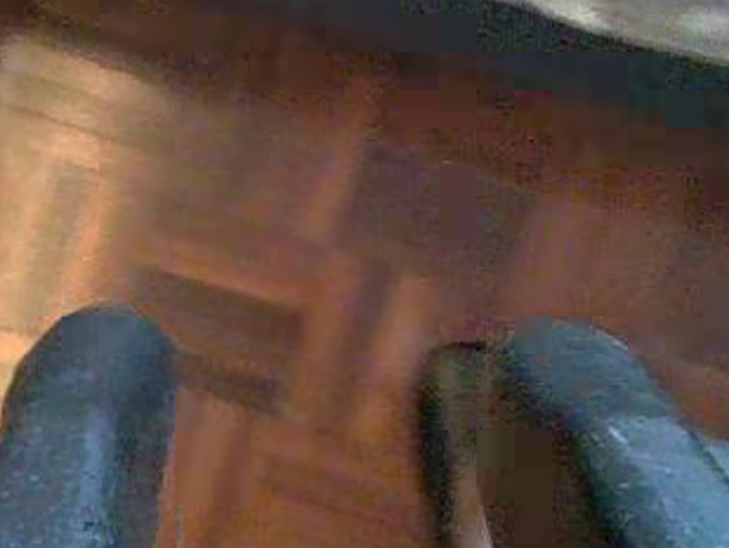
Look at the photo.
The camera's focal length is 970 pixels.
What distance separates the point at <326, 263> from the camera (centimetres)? 66.0
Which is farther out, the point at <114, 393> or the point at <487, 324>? point at <487, 324>
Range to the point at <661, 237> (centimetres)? 67.7
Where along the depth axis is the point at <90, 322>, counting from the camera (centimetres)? 9.0
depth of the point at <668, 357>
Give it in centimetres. 67.9
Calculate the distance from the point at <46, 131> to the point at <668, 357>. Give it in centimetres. 46.0
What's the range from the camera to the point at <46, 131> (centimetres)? 64.1
